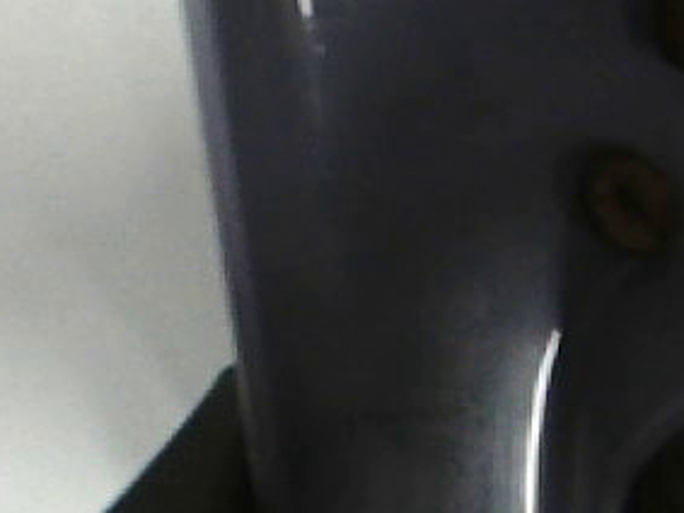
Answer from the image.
**Question:** is pixel (656, 85) behind pixel (64, 429) depth-wise
[A] No [B] Yes
**Answer:** [A] No

**Question:** What's the camera's distance to pixel (117, 93)?
[A] 13.6 cm [B] 8.7 cm [C] 21.4 cm [D] 33.5 cm
**Answer:** [A] 13.6 cm

**Question:** How far into the scene is pixel (489, 294), counting from the camera?
[A] 34.5 cm [B] 8.8 cm [C] 13.9 cm [D] 21.9 cm
**Answer:** [C] 13.9 cm

**Question:** What is the distance between pixel (117, 93) and pixel (146, 15), measured point to point? Give it in centimeters.
**Answer:** 1.0 cm

